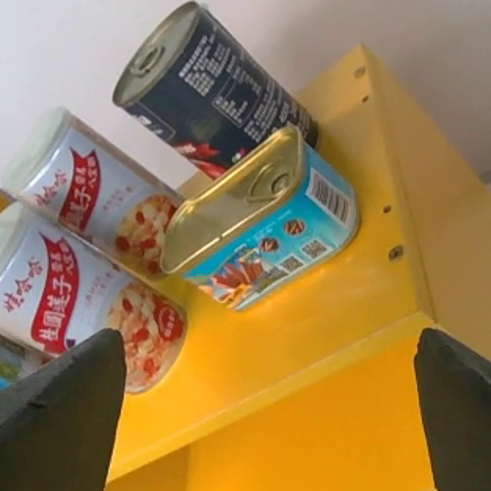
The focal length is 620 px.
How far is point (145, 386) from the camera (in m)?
0.370
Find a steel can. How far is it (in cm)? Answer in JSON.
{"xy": [280, 214], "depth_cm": 28.9}
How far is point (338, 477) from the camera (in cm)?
44.0
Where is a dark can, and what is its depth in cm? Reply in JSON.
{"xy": [189, 85], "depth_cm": 32.8}
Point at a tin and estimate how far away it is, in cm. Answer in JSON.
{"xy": [32, 281], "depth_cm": 31.5}
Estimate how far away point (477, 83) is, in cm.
69.1
